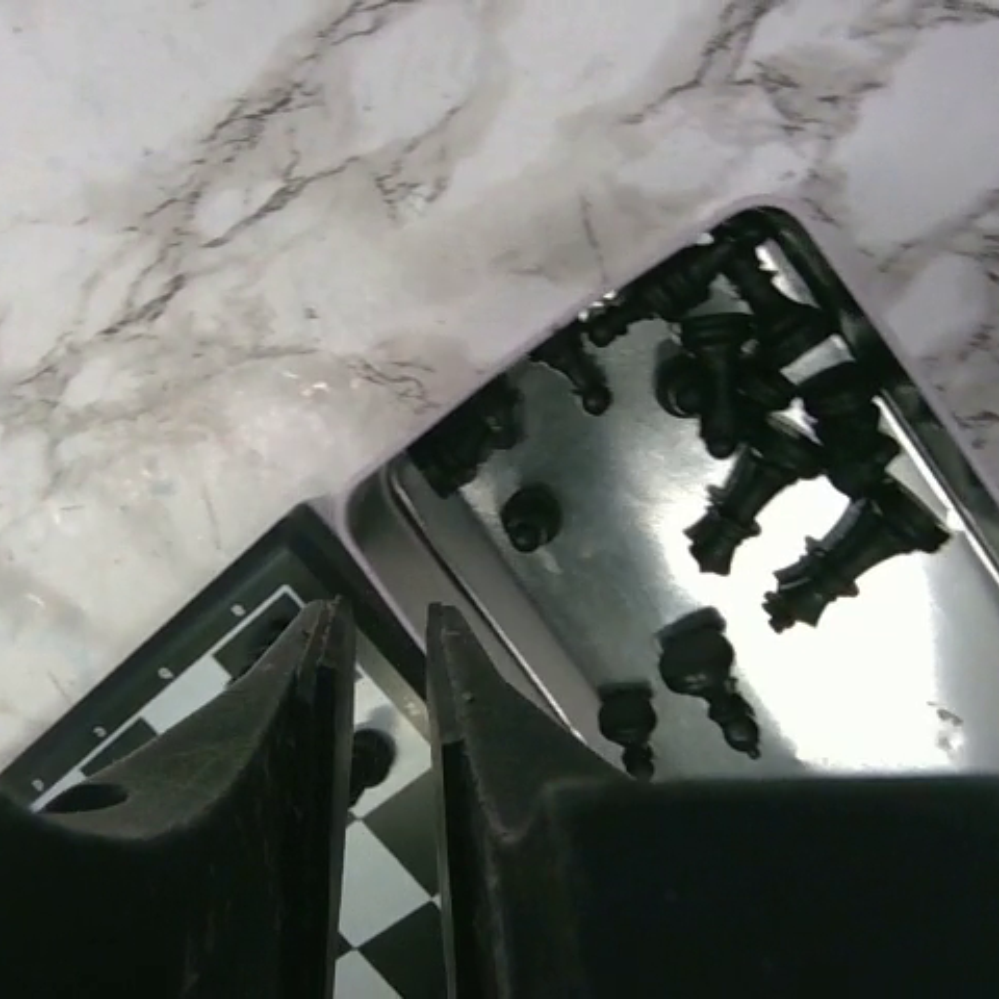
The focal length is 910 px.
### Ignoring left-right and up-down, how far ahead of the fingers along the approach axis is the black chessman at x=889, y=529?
That'd be 4.7cm.

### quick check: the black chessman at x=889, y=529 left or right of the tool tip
right

